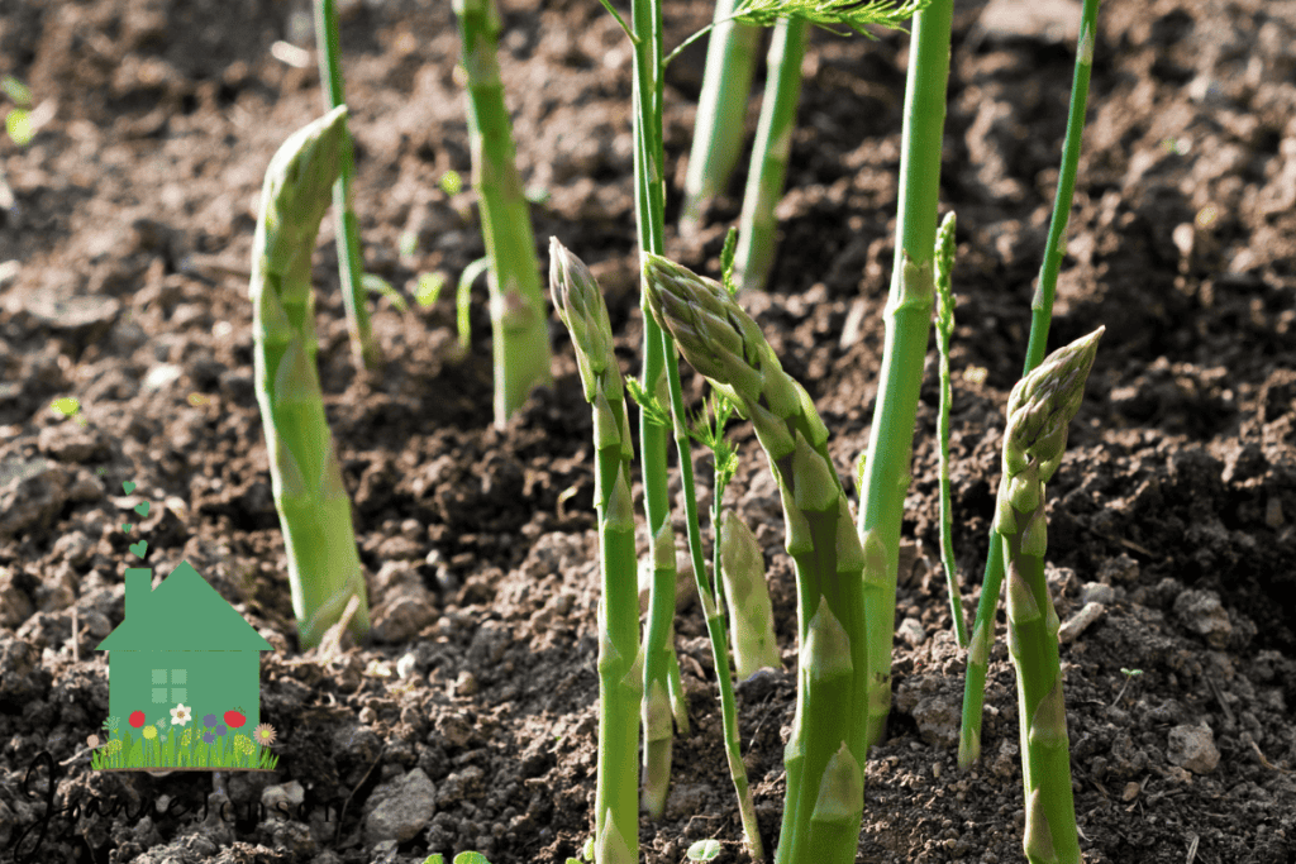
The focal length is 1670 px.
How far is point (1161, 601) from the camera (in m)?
0.543
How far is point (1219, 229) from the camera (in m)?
0.733
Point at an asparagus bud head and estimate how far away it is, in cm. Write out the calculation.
Position in the image: (582, 315)
Edges: (556, 237), (594, 399)
Span in the image = √((594 − 556)² + (399 − 237)²) = 166 px
Real span ≈ 4.3 cm
Distance from the camera = focal length × real span ÷ span in the image = 1670 × 4.3 ÷ 166 = 43.3 cm
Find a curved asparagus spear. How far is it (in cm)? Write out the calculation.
Position in the image: (301, 386)
Edges: (289, 138), (317, 643)
Span in the image = √((317 − 289)² + (643 − 138)²) = 506 px
Real span ≈ 16.8 cm
Distance from the camera = focal length × real span ÷ span in the image = 1670 × 16.8 ÷ 506 = 55.4 cm
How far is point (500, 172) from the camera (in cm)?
63.8
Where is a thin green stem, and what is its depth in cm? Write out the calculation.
Position in the image: (943, 415)
Edges: (948, 216), (959, 644)
Span in the image = √((959 − 948)² + (644 − 216)²) = 428 px
Real span ≈ 12.2 cm
Distance from the camera = focal length × real span ÷ span in the image = 1670 × 12.2 ÷ 428 = 47.6 cm
